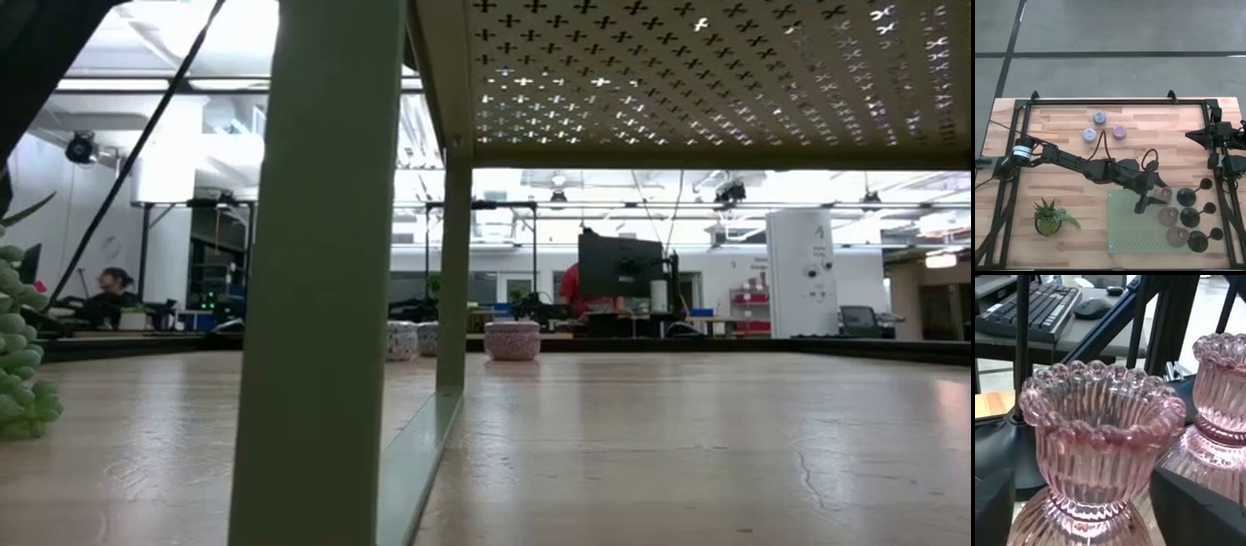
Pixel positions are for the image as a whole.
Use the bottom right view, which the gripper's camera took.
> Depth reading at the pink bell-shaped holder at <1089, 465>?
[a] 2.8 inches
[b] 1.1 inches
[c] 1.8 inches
a
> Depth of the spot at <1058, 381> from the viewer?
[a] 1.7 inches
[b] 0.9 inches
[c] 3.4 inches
c
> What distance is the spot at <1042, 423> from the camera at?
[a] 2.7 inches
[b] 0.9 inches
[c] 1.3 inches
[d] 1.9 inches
a
